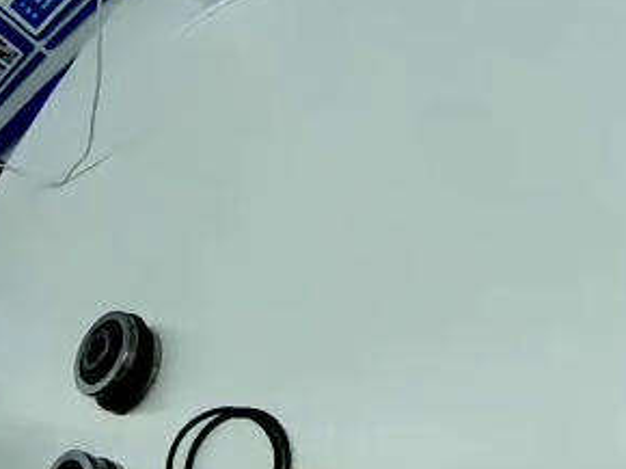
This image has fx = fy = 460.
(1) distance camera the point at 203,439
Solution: 148 millimeters.
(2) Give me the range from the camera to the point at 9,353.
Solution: 270 millimeters.
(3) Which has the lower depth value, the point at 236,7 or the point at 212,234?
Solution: The point at 212,234.
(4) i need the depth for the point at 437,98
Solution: 187 millimeters.
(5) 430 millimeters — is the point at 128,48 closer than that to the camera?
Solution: No.
